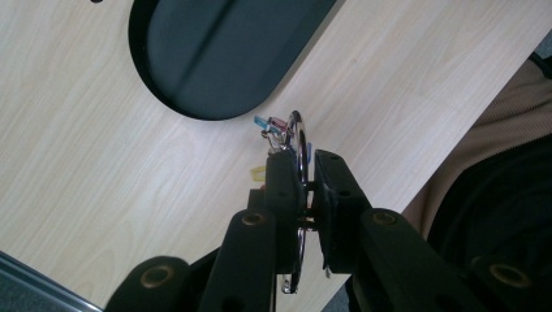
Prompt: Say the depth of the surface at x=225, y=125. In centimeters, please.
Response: Approximately 30.8 cm.

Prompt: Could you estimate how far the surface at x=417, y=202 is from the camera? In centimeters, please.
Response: Approximately 40.6 cm.

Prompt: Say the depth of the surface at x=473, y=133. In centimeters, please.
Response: Approximately 37.0 cm.

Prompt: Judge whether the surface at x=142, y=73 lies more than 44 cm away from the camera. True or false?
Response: False.

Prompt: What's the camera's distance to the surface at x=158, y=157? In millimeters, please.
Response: Approximately 312 mm.

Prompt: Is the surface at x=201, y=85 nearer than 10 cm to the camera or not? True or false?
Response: False.

